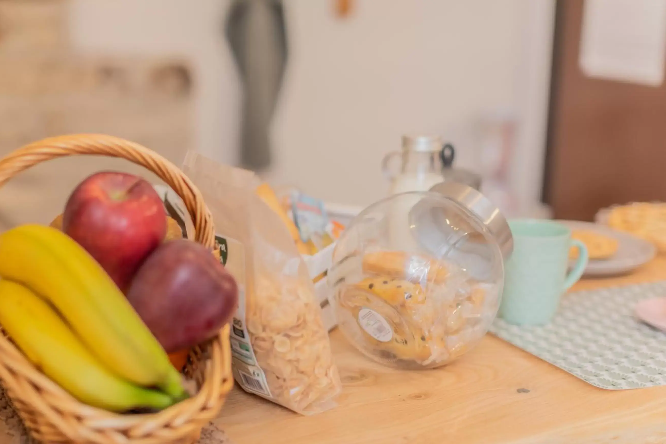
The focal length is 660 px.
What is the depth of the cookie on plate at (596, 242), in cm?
105.9
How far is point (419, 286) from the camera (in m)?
0.699
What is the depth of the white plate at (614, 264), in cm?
108.0
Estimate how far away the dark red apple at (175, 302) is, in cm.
50.9
